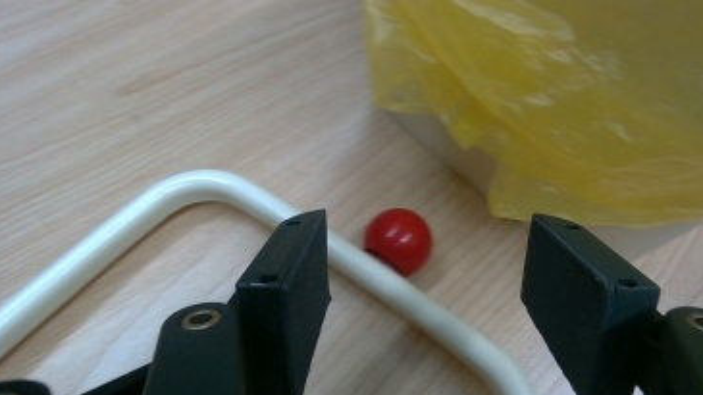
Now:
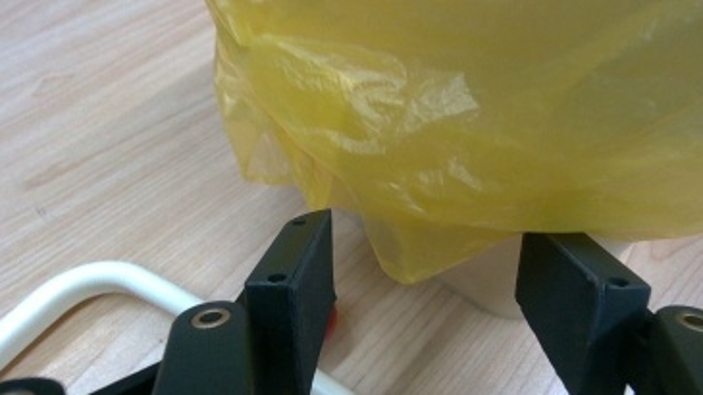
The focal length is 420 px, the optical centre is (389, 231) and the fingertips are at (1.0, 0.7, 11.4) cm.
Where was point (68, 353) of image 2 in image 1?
[168, 254]
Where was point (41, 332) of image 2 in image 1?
[141, 235]
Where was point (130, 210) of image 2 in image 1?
[224, 126]
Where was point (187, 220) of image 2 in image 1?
[283, 139]
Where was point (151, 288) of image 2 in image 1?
[251, 199]
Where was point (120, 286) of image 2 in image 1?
[220, 195]
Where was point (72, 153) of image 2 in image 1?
[163, 64]
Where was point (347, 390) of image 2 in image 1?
[441, 308]
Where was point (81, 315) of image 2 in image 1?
[181, 219]
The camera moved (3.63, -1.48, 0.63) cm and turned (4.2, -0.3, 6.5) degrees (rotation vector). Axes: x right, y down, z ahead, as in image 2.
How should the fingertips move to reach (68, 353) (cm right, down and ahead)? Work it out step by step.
Same point in image 1: (168, 254)
Lens distortion: small
With the camera's turn undone = (168, 254) rotated by (-4.2, 0.3, -6.5) degrees = (175, 310)
Shift in x = 175 - 68 = 107 px
Pixels from centre = 175 - 389 = -214 px
Depth = (focal length * move right - pixels from centre * move ahead) / shift = (420 * 3.63 - (-214) * 0.63) / 107 = (1524.6 - (-134.82)) / 107 = 1659.42 / 107 = 15.5 cm
Right of the camera: about -12.0 cm
Down from the camera: about 4.6 cm
Offset = (right, down, depth) - fingertips = (-12.0, 4.6, 15.5) - (1.0, 0.7, 11.4) = (-13.0, 3.9, 4.1) cm
Between the fingers? no
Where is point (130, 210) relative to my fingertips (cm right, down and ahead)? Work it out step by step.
Same point in image 1: (224, 126)
Lens distortion: small
With the camera's turn undone = (224, 126) rotated by (-4.2, 0.3, -6.5) degrees = (220, 177)
Shift in x = 220 - 130 = 90 px
Pixels from centre = 220 - 389 = -169 px
Depth = (focal length * move right - pixels from centre * move ahead) / shift = (420 * 3.63 - (-169) * 0.63) / 90 = (1524.6 - (-106.47)) / 90 = 1631.07 / 90 = 18.1 cm
Right of the camera = (x - centre x) * depth / focal length = (130 - 389) * 18.1 / 420 = -11.2 cm
Down from the camera = (y - centre y) * depth / focal length = (210 - 231) * 18.1 / 420 = -0.9 cm
Offset = (right, down, depth) - fingertips = (-11.2, -0.9, 18.1) - (1.0, 0.7, 11.4) = (-12.2, -1.6, 6.7) cm
Between the fingers? no
